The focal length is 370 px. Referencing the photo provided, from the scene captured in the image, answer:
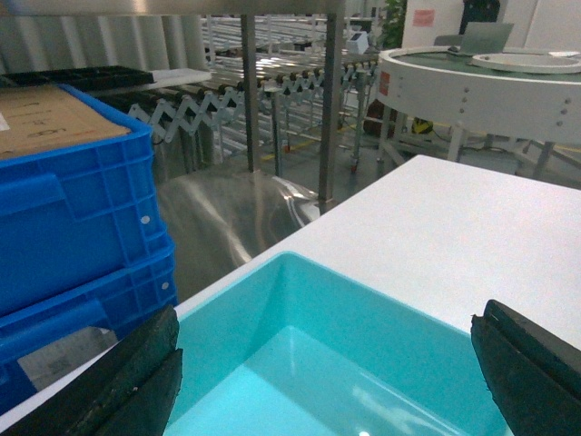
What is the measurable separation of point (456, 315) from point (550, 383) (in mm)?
396

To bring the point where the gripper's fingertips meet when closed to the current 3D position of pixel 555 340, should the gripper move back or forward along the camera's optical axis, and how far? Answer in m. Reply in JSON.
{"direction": "back", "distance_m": 0.019}

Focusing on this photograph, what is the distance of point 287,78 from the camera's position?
72.01 inches

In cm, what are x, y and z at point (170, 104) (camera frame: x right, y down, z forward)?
(-48.2, -46.4, 138.4)

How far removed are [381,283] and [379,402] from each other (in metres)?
0.184

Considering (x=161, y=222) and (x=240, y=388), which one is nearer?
(x=240, y=388)

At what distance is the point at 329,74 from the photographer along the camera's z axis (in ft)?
3.465

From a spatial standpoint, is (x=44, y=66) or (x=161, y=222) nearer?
(x=161, y=222)

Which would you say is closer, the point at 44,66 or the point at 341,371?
the point at 341,371

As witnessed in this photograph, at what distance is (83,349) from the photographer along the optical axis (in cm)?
45.4

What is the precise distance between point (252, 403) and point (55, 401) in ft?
1.005

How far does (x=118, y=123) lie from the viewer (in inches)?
18.46

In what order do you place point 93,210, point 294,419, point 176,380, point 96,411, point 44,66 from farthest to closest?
1. point 44,66
2. point 93,210
3. point 294,419
4. point 176,380
5. point 96,411

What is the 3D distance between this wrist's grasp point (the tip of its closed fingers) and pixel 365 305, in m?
0.251

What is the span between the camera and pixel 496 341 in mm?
94

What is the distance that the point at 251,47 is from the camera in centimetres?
126.9

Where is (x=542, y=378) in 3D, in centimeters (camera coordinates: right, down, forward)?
(5.3, 3.3, 7.9)

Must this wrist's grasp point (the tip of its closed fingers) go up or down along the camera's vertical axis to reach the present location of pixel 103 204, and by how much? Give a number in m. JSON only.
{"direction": "up", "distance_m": 0.048}

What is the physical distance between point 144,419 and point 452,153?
181.9 cm

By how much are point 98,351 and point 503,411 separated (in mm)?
498

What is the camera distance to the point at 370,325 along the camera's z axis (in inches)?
13.53

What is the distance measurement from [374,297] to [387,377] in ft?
0.289

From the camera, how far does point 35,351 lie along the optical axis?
41.3 cm

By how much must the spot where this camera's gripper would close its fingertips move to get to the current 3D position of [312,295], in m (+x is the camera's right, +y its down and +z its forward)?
(0.007, 0.048, 0.282)

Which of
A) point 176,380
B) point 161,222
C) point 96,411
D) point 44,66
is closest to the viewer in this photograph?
point 96,411

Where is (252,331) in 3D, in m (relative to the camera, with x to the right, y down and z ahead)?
(-0.046, 0.107, 0.377)

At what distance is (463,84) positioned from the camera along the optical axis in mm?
1557
